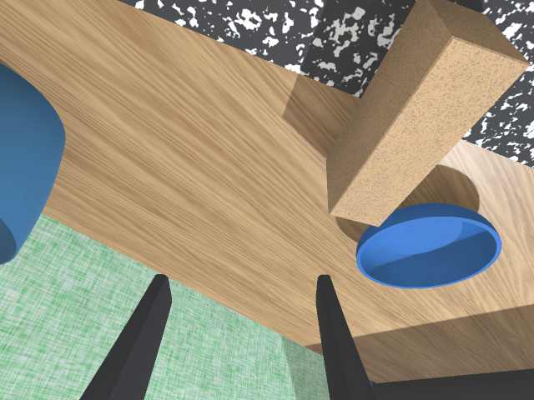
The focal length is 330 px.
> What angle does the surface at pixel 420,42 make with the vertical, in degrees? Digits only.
0
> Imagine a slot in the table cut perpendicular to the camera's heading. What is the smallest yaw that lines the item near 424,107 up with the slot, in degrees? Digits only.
74
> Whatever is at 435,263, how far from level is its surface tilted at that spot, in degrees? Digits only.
45
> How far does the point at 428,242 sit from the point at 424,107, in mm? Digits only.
221
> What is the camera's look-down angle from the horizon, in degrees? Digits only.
41
